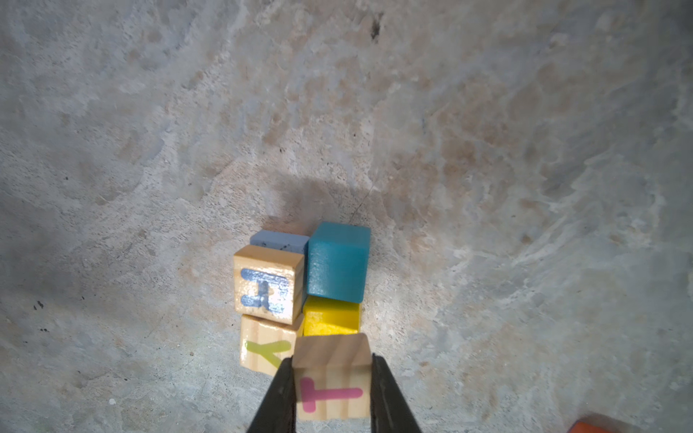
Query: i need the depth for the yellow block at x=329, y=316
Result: 12.6 centimeters
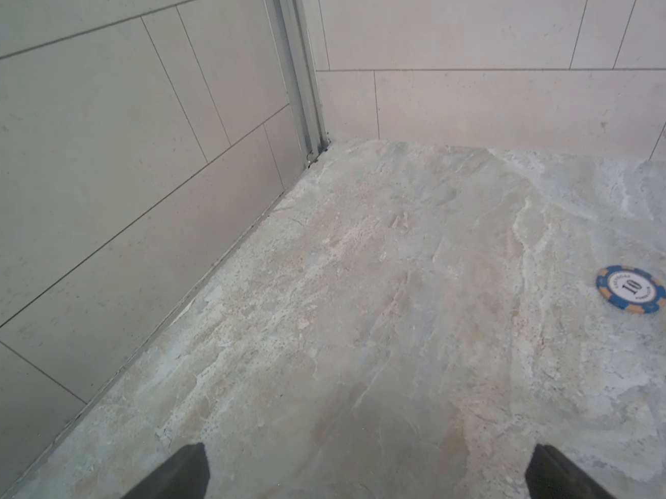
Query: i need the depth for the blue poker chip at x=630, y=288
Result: 21.6 centimeters
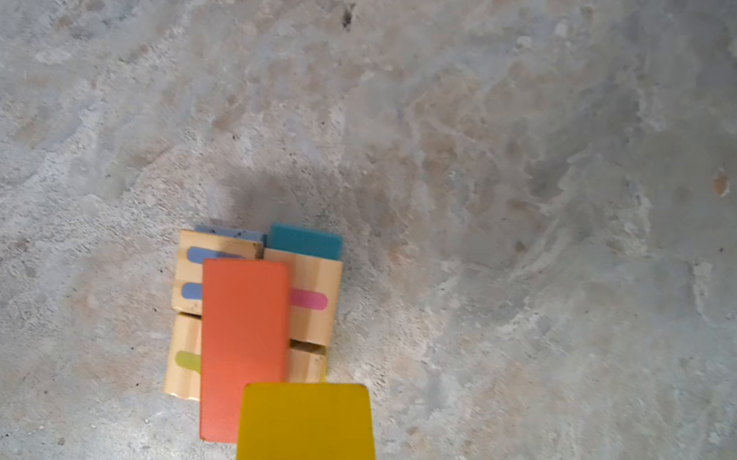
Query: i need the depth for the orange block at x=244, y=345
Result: 13.8 centimeters
